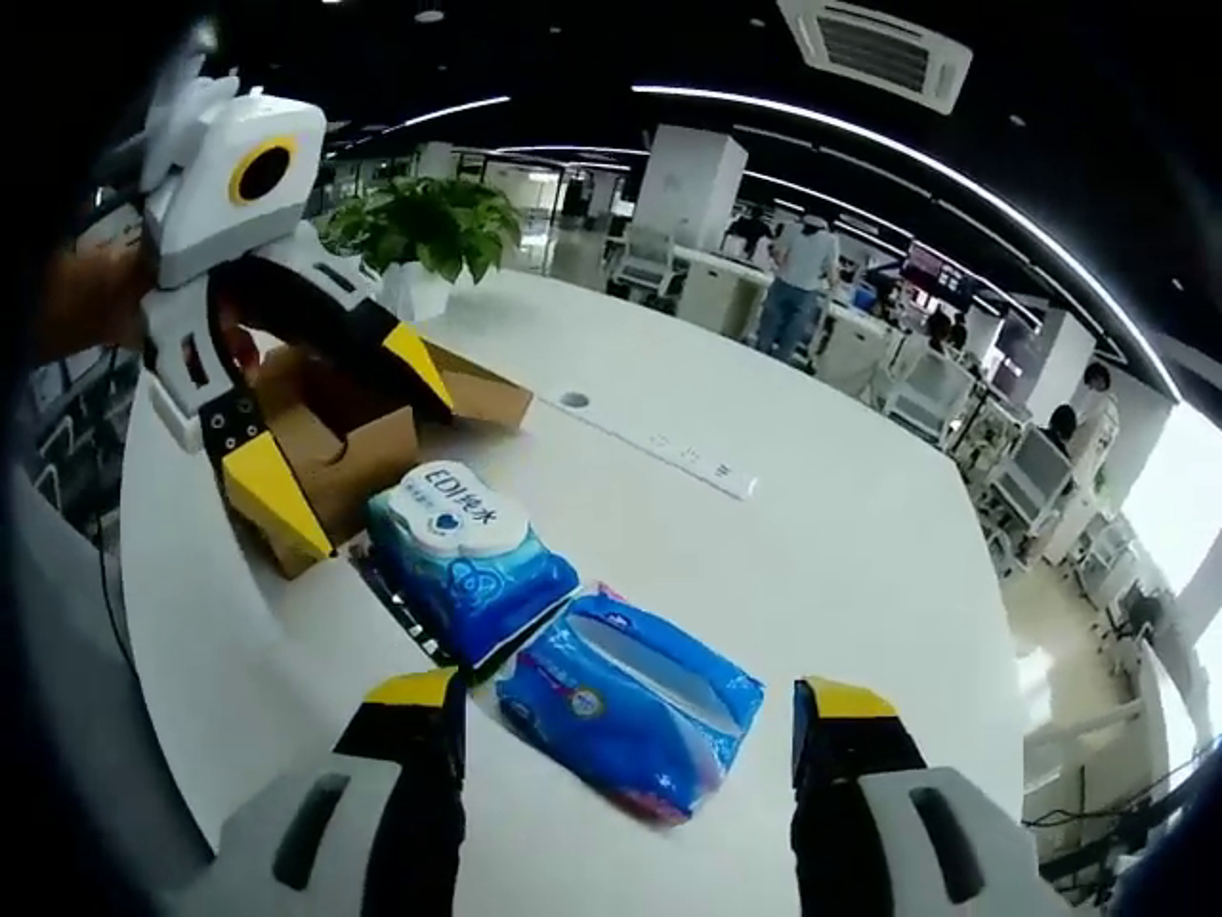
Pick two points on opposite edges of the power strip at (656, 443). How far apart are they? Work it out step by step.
Physical span ~ 27.4 cm
Edge pixels: (559, 397), (754, 491)
Apparent span = sqrt((754 - 559)**2 + (491 - 397)**2) = 216 px
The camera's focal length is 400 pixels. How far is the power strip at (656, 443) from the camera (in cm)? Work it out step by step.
Distance from the camera = focal length * physical span / apparent span = 400 * 27.4 / 216 = 50.7 cm
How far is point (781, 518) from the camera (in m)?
0.42
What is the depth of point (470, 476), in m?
0.28
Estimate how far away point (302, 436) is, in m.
0.35
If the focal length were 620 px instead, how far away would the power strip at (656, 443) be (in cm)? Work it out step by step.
Distance from the camera = focal length * physical span / apparent span = 620 * 27.4 / 216 = 78.6 cm
